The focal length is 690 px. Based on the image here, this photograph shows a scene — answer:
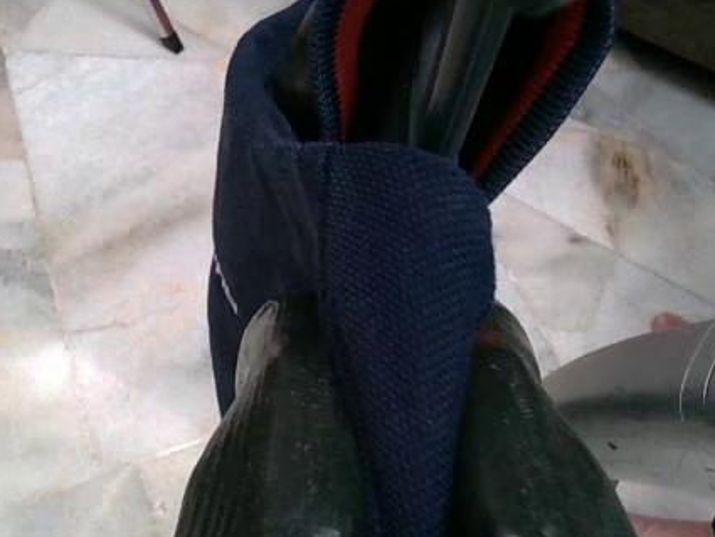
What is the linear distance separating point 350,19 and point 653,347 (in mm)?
354

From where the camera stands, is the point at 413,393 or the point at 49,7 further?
the point at 49,7

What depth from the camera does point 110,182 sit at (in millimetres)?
950

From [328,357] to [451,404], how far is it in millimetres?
12

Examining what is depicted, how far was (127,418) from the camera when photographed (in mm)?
796

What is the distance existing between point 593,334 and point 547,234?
6.93 inches

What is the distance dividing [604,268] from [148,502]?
2.447ft

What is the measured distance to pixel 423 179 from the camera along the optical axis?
69 mm

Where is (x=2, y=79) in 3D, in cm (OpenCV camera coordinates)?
(-53.6, -28.5, 99.6)

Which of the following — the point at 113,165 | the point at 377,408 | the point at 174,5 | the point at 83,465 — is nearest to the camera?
the point at 377,408

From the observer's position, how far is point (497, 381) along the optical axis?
0.07 meters

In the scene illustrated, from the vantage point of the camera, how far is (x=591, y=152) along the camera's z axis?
1.21m

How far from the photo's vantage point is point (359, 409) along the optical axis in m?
0.06

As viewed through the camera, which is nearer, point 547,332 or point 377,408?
point 377,408

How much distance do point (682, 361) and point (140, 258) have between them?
0.72 m

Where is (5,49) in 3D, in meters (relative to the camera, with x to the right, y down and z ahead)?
(-0.547, -0.340, 1.026)

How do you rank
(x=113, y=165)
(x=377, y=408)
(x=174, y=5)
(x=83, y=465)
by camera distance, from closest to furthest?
(x=377, y=408) < (x=83, y=465) < (x=113, y=165) < (x=174, y=5)

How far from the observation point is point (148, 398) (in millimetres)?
814

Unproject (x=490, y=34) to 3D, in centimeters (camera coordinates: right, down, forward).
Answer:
(1.4, -2.5, 7.3)

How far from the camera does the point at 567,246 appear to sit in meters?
1.08

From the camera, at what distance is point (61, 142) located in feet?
3.16

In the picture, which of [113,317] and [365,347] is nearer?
[365,347]

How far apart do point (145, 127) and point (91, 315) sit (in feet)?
1.05
